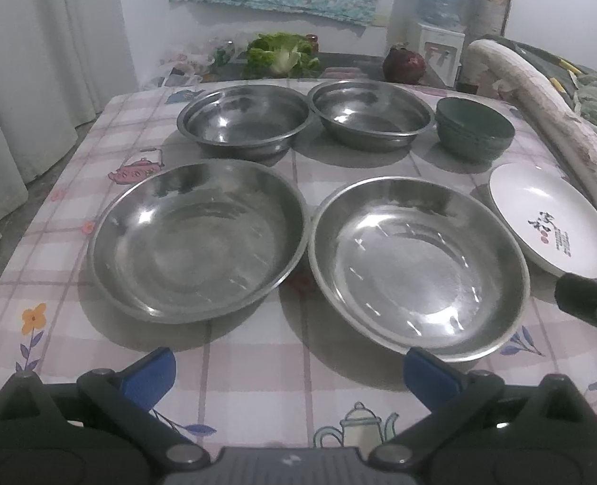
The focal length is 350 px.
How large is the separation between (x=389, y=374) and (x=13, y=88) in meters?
1.539

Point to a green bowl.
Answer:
(474, 127)

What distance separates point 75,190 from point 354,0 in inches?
78.85

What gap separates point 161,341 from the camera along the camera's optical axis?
0.837ft

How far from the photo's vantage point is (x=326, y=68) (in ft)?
2.602

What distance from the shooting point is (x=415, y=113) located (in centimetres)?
46.2

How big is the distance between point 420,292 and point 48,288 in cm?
35.1

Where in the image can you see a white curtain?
(2,87)

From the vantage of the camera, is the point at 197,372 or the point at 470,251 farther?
the point at 470,251

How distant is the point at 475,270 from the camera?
306 millimetres

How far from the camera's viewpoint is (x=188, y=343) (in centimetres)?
25.5

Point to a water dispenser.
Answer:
[441,6]

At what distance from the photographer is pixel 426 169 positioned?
0.416 metres

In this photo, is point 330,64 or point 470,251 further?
point 330,64

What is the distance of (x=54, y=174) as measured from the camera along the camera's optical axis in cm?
123.3

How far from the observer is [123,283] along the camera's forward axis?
0.277 m

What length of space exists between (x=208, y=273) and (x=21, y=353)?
195mm

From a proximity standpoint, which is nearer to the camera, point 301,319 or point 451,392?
point 451,392

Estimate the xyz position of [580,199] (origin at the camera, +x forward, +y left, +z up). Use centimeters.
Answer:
(35.6, -37.3, 6.4)

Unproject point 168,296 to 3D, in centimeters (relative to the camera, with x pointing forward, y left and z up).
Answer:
(28.1, 10.9, -4.4)

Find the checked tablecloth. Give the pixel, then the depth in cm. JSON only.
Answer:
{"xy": [239, 381], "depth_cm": 23.7}
